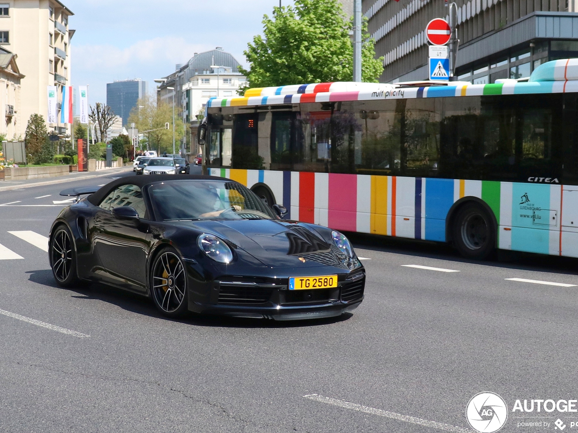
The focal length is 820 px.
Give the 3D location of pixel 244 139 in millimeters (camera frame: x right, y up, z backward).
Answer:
(-917, 1601, -17036)

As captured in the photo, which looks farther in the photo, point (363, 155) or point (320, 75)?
point (320, 75)

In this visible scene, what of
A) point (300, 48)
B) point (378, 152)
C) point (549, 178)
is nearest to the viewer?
point (549, 178)

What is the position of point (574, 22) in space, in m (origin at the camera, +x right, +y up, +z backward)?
(9.69, 6.60, -27.82)

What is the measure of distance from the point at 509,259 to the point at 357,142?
11.2ft

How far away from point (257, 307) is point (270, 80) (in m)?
28.0

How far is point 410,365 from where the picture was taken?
18.6 feet

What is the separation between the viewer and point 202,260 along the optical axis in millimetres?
6952

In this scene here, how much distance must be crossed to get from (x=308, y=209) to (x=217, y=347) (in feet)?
31.2

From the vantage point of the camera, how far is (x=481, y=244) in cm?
1289

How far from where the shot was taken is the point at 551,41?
28.6 meters

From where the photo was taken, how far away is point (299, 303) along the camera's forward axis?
22.7ft

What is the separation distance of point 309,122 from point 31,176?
37.7 meters

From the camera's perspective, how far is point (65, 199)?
2974cm

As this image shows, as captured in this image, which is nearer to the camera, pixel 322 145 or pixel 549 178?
pixel 549 178

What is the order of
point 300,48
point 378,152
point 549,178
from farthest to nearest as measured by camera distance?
point 300,48, point 378,152, point 549,178

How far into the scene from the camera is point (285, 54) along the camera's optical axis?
1361 inches

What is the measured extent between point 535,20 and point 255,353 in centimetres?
2481

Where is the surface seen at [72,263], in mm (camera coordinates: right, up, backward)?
(-2352, -515, -8925)

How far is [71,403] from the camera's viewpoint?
4.68 meters

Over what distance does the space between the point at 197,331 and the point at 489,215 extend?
7.03m

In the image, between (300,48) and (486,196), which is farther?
(300,48)

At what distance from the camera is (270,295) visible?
6.84m
